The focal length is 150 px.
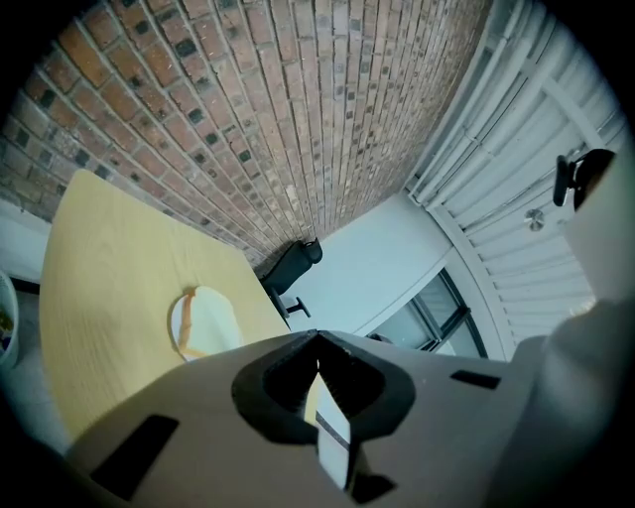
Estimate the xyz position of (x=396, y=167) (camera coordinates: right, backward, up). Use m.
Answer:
(0.740, -1.208, 0.828)

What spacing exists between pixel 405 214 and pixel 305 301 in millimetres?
1717

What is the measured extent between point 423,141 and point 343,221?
1.156 m

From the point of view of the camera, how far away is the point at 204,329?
211 millimetres

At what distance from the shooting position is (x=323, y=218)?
130.5cm

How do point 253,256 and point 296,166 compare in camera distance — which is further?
point 253,256

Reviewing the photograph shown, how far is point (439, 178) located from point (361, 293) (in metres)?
1.515

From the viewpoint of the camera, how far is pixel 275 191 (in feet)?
2.300

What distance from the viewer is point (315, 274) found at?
1701 millimetres

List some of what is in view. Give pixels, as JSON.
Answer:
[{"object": "plate", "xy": [177, 325]}]

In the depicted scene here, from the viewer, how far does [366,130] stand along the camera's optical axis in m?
0.644

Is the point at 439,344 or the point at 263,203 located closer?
the point at 263,203

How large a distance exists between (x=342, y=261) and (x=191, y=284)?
5.143 ft

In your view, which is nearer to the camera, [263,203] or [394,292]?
[263,203]

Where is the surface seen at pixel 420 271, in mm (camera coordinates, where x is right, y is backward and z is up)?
(1256, -1633, -210)

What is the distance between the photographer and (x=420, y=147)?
1094mm

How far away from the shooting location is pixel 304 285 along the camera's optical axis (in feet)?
5.490

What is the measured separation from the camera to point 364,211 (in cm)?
180.6
